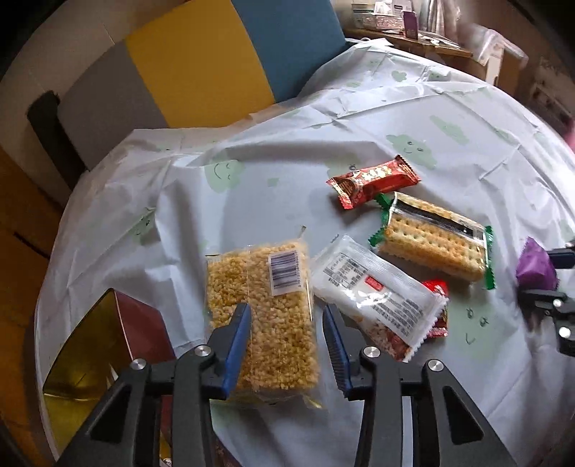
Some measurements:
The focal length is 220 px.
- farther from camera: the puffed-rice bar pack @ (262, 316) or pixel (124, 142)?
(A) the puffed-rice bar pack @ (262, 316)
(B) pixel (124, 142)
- B
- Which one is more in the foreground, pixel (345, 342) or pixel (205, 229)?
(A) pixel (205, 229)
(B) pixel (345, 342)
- B
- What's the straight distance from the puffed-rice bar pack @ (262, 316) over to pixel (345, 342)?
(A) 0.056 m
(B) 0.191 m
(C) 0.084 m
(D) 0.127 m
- A
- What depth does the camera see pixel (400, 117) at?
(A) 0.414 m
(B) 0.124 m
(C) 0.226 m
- C
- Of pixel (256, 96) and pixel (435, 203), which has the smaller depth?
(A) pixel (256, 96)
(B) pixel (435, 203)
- B
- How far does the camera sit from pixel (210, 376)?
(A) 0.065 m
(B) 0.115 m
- A
